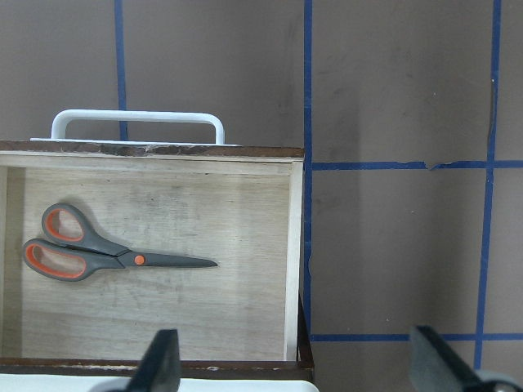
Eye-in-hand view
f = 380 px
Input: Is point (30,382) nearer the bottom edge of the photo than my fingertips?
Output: Yes.
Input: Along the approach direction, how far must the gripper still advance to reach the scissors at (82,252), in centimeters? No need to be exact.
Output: Something like 24 cm.
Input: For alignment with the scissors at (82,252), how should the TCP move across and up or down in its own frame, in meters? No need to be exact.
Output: Shift 0.20 m to the left and 0.02 m down.
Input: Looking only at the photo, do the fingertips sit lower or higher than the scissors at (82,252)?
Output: The fingertips are lower in the photo.
